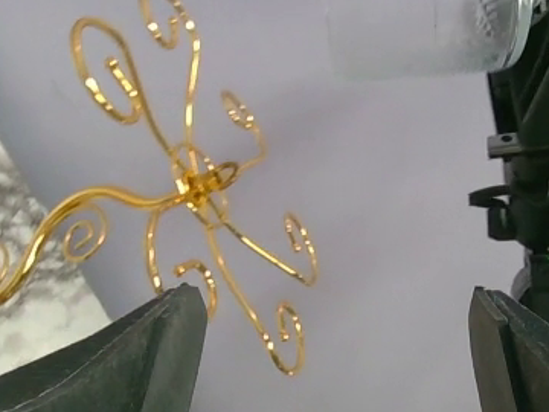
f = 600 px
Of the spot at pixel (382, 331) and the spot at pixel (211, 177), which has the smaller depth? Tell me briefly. That's the spot at pixel (211, 177).
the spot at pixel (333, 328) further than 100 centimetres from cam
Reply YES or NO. NO
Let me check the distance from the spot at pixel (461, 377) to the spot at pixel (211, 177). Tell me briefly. Somewhere around 46.8 centimetres.
